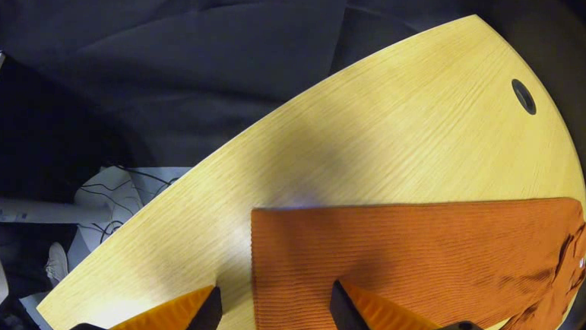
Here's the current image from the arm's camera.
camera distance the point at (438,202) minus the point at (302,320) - 2.7 cm.
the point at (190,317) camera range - 8.6 cm.
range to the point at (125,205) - 76.8 cm.
